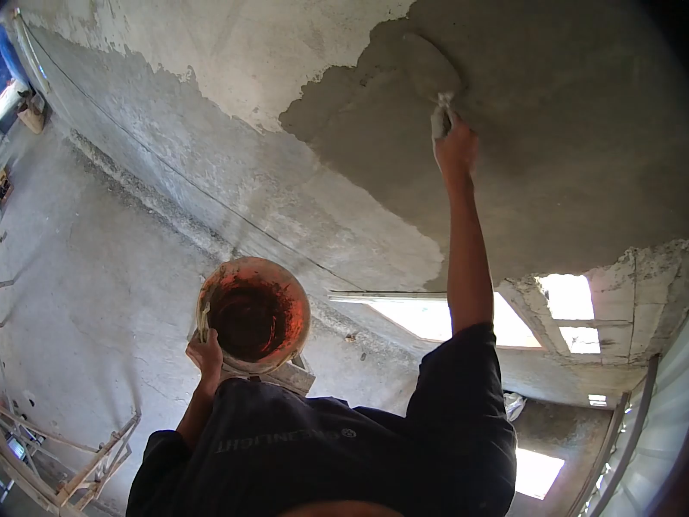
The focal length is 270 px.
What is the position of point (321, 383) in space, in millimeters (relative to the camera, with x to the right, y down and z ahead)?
(-238, 1379, 2703)

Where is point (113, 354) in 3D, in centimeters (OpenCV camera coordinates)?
(-221.0, 95.2, 170.3)

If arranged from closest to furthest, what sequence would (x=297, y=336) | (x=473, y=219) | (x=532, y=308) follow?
1. (x=473, y=219)
2. (x=297, y=336)
3. (x=532, y=308)

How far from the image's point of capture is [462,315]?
383mm

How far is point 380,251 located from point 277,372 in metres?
0.634

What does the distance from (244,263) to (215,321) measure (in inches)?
9.08

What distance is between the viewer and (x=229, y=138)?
0.822 m

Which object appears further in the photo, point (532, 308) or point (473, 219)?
point (532, 308)

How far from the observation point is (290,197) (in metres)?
1.038

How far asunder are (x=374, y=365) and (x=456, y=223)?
2.955 metres

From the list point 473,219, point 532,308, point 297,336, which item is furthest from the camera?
point 532,308

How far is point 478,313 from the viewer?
36.7 centimetres

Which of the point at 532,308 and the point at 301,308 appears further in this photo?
the point at 532,308

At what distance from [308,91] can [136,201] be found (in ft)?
8.204

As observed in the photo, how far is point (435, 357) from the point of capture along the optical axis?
1.278ft

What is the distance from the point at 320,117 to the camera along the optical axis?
590mm

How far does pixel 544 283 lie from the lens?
76.5 centimetres

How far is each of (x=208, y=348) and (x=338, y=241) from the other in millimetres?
808

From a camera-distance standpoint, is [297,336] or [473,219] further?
[297,336]

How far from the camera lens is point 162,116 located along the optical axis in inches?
32.39

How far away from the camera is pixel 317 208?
1030 millimetres

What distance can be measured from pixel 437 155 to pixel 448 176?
39mm

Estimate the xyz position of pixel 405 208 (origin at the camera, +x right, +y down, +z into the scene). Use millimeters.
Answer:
(184, -150, 776)
